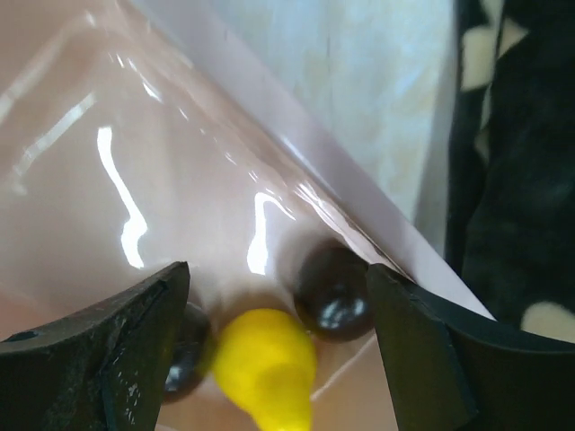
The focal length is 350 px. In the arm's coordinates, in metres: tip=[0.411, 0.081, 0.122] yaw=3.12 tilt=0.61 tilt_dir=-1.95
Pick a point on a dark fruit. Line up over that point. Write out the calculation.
Dark fruit: at (330, 296)
Going straight down, the gripper lands at: (246, 204)
Offset right in the picture ≈ 0.042 m
Offset up in the picture ≈ -0.045 m
Picture right, in the arm's axes = (cos(yaw), sin(yaw)) = (cos(3.12), sin(3.12)) = (-1.000, 0.022)
Picture up, in the arm's axes = (-sin(yaw), cos(yaw)) = (-0.022, -1.000)
Move = offset right × picture right + offset up × picture up = 0.042 × (-1.000, 0.022) + (-0.045) × (-0.022, -1.000) = (-0.041, 0.046) m
Target = tip + move = (0.411, 0.081) + (-0.041, 0.046) = (0.370, 0.127) m
Distance to move = √((-0.041)² + 0.046²) = 0.062 m
Lined up before moving (within 0.02 m)? 0.062 ≥ 0.02, so no
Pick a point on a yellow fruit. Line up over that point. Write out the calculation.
Yellow fruit: at (264, 365)
Going straight down, the gripper lands at: (246, 204)
Offset right in the picture ≈ 0.001 m
Offset up in the picture ≈ -0.088 m
Picture right, in the arm's axes = (cos(yaw), sin(yaw)) = (cos(3.12), sin(3.12)) = (-1.000, 0.022)
Picture up, in the arm's axes = (-sin(yaw), cos(yaw)) = (-0.022, -1.000)
Move = offset right × picture right + offset up × picture up = 0.001 × (-1.000, 0.022) + (-0.088) × (-0.022, -1.000) = (0.001, 0.088) m
Target = tip + move = (0.411, 0.081) + (0.001, 0.088) = (0.412, 0.169) m
Distance to move = √(0.001² + 0.088²) = 0.088 m
Lined up before moving (within 0.02 m)? 0.088 ≥ 0.02, so no
